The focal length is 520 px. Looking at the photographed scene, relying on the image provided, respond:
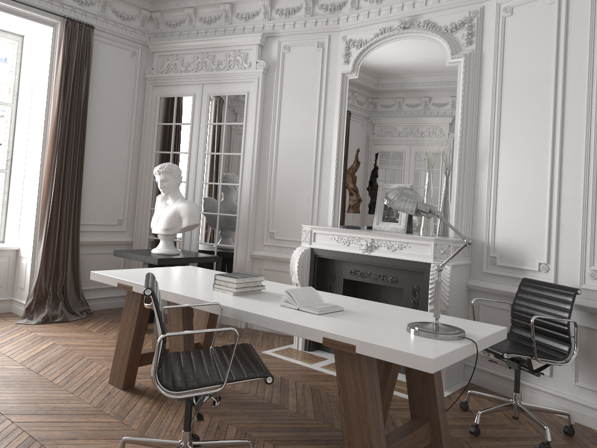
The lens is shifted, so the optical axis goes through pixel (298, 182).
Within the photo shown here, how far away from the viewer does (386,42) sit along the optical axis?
4869 millimetres

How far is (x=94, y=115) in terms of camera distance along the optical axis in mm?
5767

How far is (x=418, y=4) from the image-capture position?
4713 millimetres

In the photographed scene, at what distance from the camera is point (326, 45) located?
533 cm

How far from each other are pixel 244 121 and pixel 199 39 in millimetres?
1120

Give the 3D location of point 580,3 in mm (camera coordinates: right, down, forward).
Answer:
(2011, -1269, 3668)

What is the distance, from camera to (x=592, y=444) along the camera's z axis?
3.11 m

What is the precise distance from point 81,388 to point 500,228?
325cm

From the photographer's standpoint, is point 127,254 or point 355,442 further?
point 127,254

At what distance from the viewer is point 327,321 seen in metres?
2.56

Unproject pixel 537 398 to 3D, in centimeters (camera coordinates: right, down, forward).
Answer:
(170, 153, 366)

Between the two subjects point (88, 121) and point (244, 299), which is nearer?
point (244, 299)

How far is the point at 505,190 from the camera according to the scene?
404 centimetres

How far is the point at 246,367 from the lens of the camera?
237cm

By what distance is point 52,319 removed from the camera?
5.13 m

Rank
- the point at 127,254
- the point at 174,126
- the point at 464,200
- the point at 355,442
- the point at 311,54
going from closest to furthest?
the point at 355,442 → the point at 464,200 → the point at 127,254 → the point at 311,54 → the point at 174,126

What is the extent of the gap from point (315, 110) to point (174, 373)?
3.47 meters

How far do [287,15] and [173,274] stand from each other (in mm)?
3096

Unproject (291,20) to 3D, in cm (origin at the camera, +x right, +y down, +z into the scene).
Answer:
(-8, -172, 547)

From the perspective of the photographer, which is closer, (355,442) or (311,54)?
(355,442)

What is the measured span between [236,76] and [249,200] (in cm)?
138

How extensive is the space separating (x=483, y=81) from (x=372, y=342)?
2853mm

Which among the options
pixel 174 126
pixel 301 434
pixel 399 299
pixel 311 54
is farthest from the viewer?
pixel 174 126
